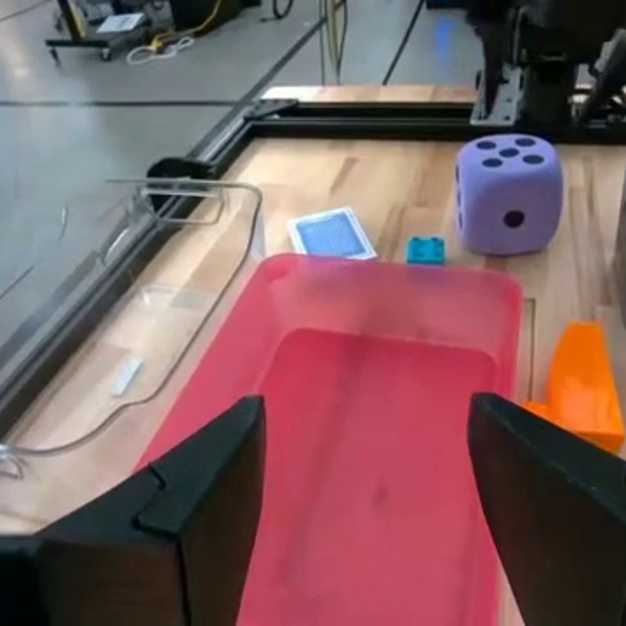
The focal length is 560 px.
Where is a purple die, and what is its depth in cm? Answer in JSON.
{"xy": [510, 166], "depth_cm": 45.1}
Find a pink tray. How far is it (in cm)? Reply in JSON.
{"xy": [367, 341], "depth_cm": 43.6}
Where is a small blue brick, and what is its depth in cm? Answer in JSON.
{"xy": [425, 246], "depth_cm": 48.4}
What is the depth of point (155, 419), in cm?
40.5
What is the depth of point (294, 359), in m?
0.431
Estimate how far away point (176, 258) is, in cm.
55.3
